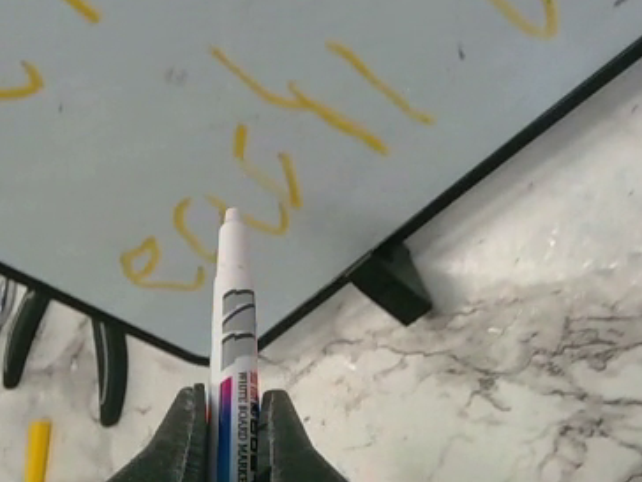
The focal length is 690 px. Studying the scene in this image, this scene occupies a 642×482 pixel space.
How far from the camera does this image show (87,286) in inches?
9.62

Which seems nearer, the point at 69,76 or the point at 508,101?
the point at 69,76

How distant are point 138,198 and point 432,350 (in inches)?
4.55

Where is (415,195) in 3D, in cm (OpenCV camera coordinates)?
(3.0, -1.5, 23.1)

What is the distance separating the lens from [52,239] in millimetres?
227

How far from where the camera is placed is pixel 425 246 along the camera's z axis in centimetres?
26.0

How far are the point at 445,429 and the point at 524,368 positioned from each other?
0.036 meters

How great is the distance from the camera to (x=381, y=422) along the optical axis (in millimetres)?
257

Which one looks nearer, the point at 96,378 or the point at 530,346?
the point at 530,346

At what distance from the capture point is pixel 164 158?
0.688ft

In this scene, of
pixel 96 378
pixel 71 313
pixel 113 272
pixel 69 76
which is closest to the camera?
pixel 69 76

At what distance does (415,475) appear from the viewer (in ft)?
0.802

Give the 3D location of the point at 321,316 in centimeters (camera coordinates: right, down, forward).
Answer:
(0.0, 3.1, 28.4)

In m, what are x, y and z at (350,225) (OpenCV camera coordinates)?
(0.010, -0.005, 0.238)

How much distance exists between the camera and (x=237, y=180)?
219mm

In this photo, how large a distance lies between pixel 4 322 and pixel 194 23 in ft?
1.145

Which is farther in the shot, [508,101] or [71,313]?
[71,313]

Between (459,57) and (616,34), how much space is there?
0.043 metres

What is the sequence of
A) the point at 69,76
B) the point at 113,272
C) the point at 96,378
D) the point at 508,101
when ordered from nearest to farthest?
the point at 69,76 < the point at 508,101 < the point at 113,272 < the point at 96,378

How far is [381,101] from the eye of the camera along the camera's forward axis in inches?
8.08

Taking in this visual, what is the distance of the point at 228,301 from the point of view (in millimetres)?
156

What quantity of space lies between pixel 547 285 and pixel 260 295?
101 millimetres

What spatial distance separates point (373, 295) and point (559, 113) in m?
0.082
